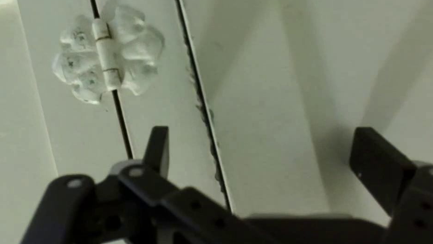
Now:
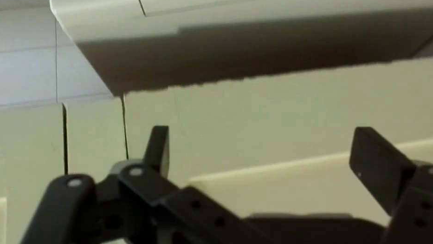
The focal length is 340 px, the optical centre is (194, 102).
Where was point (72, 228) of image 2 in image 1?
on the gripper
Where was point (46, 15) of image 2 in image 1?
out of view
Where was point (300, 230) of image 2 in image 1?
on the gripper
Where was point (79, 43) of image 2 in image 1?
out of view
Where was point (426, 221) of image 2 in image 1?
on the gripper
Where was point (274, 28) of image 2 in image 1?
out of view
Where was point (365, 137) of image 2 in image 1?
on the gripper
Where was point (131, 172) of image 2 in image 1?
on the gripper
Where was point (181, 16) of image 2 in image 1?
out of view
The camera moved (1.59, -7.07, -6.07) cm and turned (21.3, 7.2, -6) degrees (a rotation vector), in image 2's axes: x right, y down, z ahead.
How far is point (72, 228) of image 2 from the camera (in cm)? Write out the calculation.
In image 1: it moves with the camera, so can't triangulate
Depth by eye ≈ 8.8 cm
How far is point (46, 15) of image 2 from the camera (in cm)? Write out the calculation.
In image 1: out of view, so can't triangulate
Depth by eye ≈ 66.0 cm
